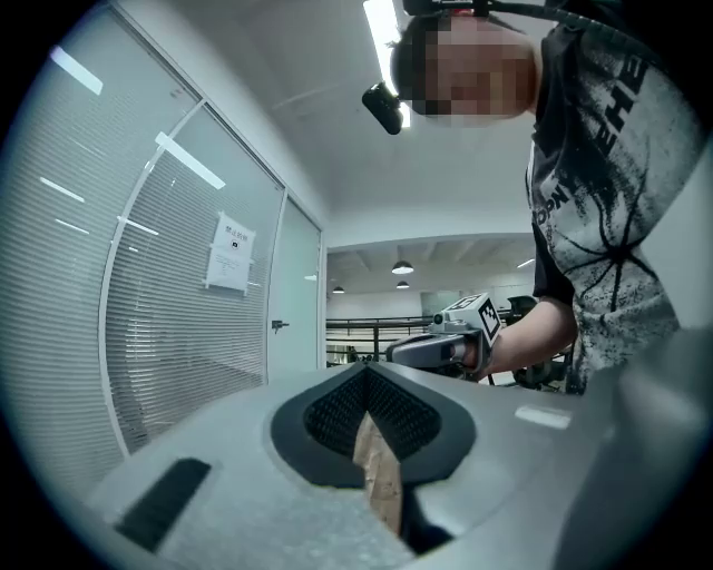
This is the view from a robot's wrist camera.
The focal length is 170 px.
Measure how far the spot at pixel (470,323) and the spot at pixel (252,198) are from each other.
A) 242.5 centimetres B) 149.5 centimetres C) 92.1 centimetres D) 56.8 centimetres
B) 149.5 centimetres
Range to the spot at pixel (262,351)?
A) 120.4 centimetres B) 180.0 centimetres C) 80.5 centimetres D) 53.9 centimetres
A) 120.4 centimetres
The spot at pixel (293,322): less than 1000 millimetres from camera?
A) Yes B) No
B) No
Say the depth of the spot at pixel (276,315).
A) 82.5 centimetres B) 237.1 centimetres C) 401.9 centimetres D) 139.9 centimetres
D) 139.9 centimetres
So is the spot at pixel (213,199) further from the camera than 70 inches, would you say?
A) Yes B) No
B) No
